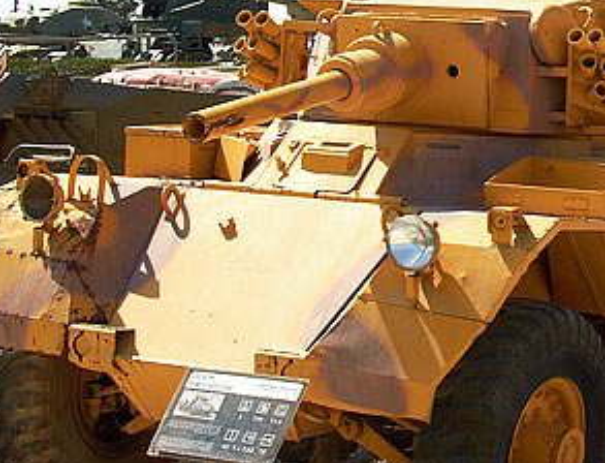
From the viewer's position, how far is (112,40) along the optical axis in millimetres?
23383

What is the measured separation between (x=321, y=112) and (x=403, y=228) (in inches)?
68.9

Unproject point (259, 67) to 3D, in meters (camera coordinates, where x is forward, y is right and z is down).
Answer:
(8.76, -0.21, -0.80)

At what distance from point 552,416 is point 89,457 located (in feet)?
6.46

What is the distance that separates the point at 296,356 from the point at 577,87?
80.2 inches

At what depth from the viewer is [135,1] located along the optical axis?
26.8 metres

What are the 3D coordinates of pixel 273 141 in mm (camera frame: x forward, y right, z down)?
(8003, -128, -399)

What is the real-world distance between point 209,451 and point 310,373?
0.66 m

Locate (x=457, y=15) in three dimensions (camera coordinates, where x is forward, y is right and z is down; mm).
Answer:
(7790, 672, -938)

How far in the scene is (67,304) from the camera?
7.01 m

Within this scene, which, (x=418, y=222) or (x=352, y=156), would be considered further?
(x=352, y=156)

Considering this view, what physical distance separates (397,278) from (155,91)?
5762 mm

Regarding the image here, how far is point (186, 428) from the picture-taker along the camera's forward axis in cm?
590

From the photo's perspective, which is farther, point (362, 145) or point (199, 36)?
point (199, 36)

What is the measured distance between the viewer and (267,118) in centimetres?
690

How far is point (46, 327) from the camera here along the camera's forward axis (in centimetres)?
700

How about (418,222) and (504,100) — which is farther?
(504,100)

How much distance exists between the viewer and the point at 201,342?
263 inches

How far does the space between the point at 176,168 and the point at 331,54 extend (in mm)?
859

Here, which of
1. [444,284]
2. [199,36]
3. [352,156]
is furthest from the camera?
[199,36]

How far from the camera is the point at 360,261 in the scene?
21.5ft

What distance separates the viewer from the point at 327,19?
8252 millimetres

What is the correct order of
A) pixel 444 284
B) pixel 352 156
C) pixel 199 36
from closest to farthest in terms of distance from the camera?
pixel 444 284
pixel 352 156
pixel 199 36
